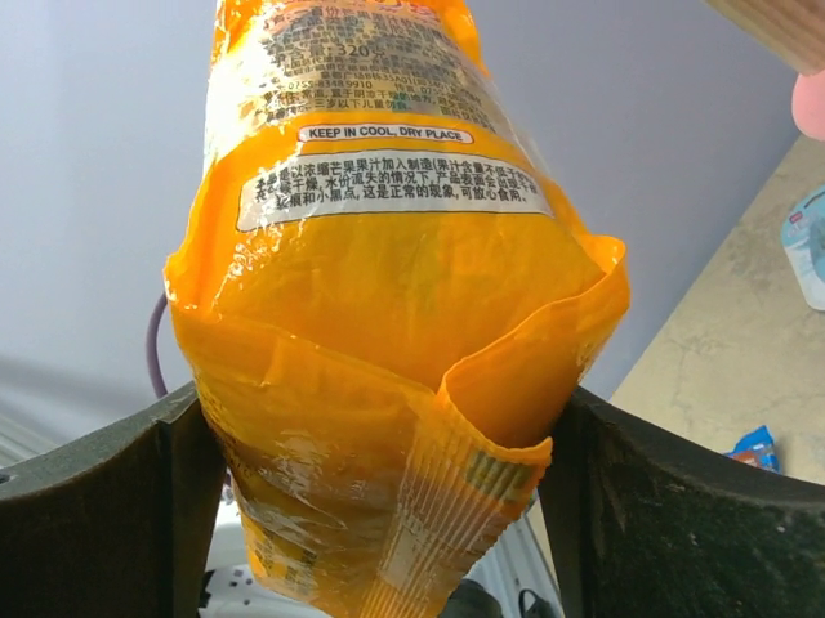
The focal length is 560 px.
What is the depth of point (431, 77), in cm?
10.9
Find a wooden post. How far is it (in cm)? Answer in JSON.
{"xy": [802, 28], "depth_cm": 28.6}
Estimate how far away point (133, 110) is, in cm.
67.3
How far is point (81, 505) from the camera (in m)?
0.071
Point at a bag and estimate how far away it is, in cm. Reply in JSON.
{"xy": [400, 289], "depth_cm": 8.4}
